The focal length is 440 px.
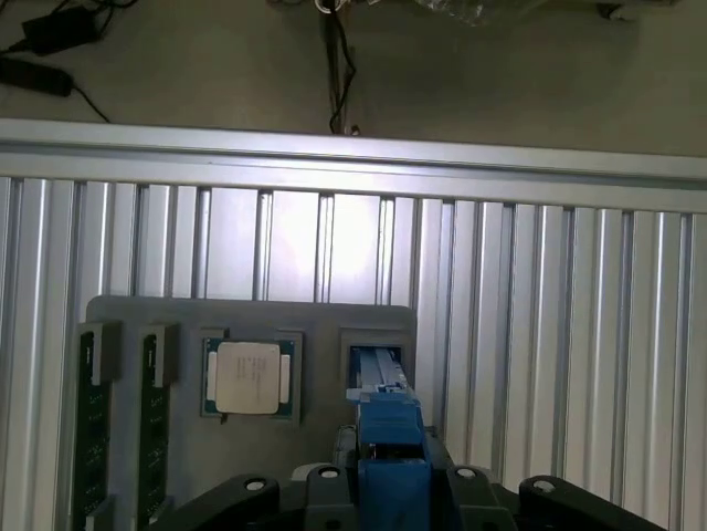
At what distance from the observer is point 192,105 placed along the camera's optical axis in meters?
1.11

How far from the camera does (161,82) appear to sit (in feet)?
3.63

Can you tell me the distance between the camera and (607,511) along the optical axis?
87 millimetres

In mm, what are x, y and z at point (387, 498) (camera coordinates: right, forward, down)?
(8, 103, 54)

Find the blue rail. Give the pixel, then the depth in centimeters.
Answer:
(387,437), 11.3 centimeters

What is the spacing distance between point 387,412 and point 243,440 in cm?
18.2

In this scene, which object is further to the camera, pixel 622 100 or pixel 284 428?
pixel 622 100

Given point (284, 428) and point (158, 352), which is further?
point (284, 428)

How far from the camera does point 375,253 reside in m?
0.28

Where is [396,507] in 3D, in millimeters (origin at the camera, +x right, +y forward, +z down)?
(10, 104, 57)

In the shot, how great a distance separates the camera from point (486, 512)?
0.08 metres

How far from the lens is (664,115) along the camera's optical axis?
115.2cm

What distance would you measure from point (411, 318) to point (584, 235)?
0.13 metres

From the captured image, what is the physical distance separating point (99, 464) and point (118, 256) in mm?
127

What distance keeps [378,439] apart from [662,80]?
1.44 metres

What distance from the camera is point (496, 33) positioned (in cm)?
114.2

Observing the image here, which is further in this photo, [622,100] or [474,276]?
[622,100]

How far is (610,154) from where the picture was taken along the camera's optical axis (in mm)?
286
